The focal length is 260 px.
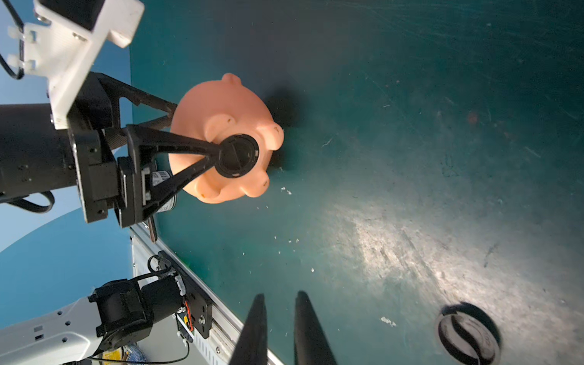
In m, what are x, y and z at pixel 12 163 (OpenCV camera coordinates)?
(-0.184, -0.012, 0.155)

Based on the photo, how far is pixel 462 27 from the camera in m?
0.170

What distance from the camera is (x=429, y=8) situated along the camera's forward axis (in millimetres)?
179

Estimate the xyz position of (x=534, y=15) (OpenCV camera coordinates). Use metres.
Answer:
(0.134, -0.086, 0.150)

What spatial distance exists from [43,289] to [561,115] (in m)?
0.892

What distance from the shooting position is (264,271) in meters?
0.327

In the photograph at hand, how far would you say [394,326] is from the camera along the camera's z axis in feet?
0.745

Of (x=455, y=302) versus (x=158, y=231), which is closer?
(x=455, y=302)

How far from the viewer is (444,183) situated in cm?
18.9

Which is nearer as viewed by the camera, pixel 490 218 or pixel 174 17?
pixel 490 218

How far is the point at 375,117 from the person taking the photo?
8.37 inches

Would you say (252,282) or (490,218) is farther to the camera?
(252,282)

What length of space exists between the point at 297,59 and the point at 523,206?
20.3cm

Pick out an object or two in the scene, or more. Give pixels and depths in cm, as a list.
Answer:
- black plug (237, 156): 22.4 cm

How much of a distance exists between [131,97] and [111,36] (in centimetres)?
6.9

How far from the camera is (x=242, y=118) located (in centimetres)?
21.7

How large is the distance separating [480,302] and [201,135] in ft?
0.754

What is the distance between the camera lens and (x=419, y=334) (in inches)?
8.45
